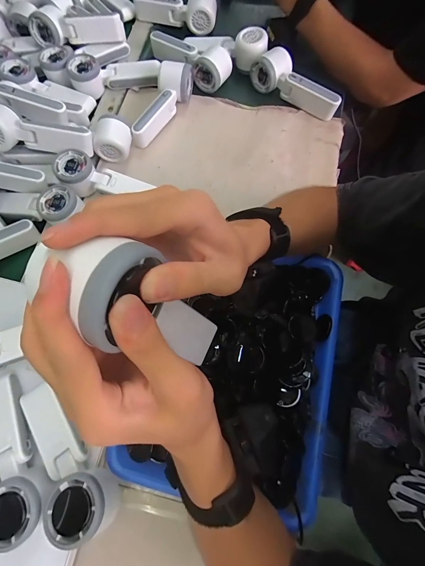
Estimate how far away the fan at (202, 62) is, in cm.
54.5
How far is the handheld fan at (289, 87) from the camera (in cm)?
51.8
